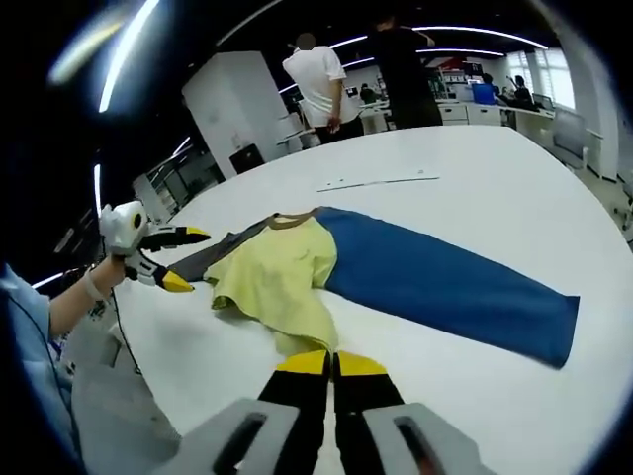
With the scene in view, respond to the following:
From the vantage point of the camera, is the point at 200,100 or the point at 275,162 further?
the point at 200,100

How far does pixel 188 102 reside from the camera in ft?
6.803

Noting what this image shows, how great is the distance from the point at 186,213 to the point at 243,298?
1294 millimetres

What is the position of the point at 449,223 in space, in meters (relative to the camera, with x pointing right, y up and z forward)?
(0.179, 0.043, 0.266)

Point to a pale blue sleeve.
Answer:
[29,346]

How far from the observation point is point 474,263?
199 mm

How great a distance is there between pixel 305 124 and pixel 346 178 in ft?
7.386

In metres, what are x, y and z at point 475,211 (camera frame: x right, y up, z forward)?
(0.231, 0.065, 0.262)

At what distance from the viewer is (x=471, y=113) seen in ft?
4.471

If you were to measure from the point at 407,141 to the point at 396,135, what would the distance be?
14.6cm

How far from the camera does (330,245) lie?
0.982 feet

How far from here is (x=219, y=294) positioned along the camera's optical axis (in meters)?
0.262

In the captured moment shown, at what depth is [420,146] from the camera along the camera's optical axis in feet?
1.803

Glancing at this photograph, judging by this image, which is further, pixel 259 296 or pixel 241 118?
pixel 241 118

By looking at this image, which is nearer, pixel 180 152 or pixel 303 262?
pixel 303 262

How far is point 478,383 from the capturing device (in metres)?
0.112

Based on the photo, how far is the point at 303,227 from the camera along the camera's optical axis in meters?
0.384

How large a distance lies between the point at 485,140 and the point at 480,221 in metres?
0.504
